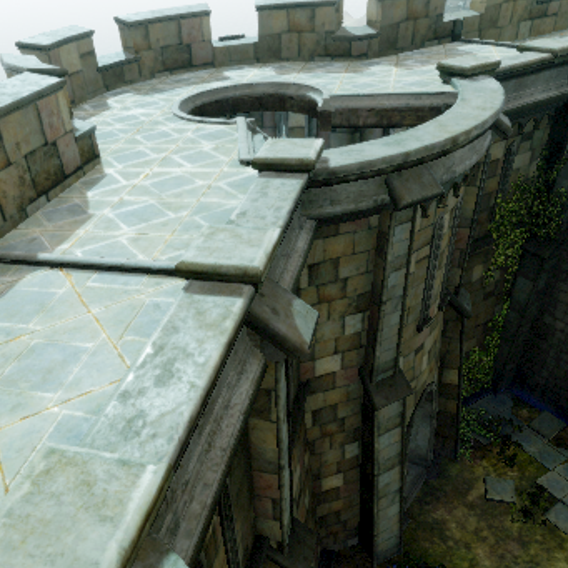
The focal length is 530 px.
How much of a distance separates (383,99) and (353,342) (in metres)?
5.26

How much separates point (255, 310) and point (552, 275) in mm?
14281

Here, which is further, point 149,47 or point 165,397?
point 149,47

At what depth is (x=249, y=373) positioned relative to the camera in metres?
5.61

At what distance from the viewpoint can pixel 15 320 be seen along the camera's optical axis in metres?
5.31

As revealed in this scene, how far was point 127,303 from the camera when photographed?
5517mm

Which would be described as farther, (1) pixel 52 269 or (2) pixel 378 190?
(2) pixel 378 190

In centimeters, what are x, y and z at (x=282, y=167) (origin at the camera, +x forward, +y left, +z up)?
(809, 7, 163)

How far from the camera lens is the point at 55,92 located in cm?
820

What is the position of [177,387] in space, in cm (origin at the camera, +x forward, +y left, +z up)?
(412, 86, -83)

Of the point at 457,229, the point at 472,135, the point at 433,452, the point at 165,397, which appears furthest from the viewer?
the point at 433,452

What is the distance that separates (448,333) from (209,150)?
818 centimetres

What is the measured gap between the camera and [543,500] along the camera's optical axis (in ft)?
49.7

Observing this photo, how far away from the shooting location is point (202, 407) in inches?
160

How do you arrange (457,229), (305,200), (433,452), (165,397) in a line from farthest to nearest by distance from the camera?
(433,452)
(457,229)
(305,200)
(165,397)

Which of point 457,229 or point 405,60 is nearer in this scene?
point 457,229

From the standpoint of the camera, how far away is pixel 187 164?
926cm

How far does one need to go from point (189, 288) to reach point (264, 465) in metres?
2.92

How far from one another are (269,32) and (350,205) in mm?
9274

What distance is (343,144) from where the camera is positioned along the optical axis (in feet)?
55.5

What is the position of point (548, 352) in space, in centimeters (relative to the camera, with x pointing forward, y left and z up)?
(1776, -838, -231)

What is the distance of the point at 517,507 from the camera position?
15055mm

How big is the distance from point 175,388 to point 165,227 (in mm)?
3476
